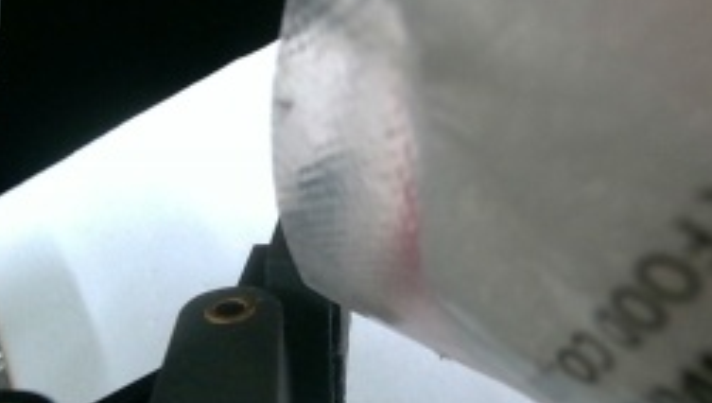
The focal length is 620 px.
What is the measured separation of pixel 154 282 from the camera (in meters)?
0.29

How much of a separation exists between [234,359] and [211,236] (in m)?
0.23

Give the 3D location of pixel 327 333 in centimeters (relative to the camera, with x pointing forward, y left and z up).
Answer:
(8.8, 0.4, -1.9)

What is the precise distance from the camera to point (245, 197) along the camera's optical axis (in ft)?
1.01

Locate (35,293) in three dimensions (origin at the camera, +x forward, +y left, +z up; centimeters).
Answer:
(30.2, 15.3, -4.4)

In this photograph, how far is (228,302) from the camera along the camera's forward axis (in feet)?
0.28

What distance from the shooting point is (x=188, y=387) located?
0.07m

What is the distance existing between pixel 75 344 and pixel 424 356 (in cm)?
15.5

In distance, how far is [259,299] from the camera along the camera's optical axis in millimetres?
85

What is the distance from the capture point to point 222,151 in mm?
336

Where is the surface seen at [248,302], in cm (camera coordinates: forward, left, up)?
(8.4, 1.4, -1.3)

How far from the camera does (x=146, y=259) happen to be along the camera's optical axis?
0.30 m

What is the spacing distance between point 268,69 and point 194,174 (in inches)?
3.39

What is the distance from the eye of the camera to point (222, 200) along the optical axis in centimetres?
31.2

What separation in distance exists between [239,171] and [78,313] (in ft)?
0.33

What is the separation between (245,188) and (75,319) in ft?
0.32

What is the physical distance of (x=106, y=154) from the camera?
1.172 feet
